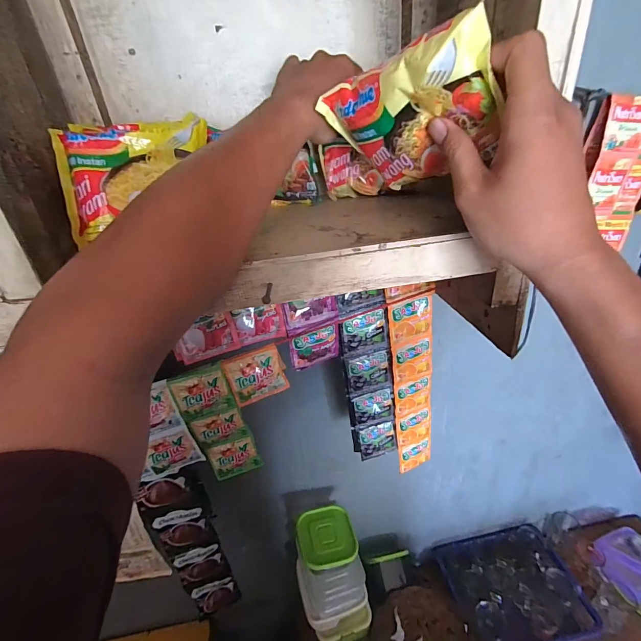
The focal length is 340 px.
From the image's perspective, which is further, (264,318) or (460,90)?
(264,318)

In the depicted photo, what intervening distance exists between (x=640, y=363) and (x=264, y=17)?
0.480m

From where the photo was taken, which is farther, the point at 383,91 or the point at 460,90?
the point at 383,91

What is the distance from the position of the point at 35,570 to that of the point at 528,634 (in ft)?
4.053

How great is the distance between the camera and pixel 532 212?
193mm

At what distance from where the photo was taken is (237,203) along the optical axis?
0.226 m

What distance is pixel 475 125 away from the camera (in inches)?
8.95

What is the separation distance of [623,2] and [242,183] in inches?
25.86

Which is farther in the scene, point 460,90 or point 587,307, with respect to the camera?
point 460,90

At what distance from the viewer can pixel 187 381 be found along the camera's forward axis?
0.438m

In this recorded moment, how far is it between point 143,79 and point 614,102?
0.648 metres

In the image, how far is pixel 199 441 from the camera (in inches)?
18.66

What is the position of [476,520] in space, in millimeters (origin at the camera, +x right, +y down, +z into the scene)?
(455, 582, 983)

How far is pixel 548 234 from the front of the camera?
0.192 metres

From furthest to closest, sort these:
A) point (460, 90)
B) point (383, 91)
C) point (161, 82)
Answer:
1. point (161, 82)
2. point (383, 91)
3. point (460, 90)

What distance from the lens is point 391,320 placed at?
0.506 m

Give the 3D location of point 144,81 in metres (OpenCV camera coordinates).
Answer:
(-0.205, -0.279, 0.393)

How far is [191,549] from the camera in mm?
619

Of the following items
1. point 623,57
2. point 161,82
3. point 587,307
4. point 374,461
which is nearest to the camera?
point 587,307

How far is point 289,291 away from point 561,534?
49.19 inches

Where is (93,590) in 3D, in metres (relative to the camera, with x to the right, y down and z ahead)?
(-0.103, 0.123, 0.154)

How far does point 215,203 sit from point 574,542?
1.344 metres

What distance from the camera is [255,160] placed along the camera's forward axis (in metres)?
0.238
